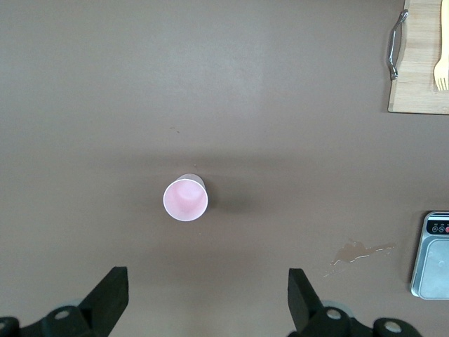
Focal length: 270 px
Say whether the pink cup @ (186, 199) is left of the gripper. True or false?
True
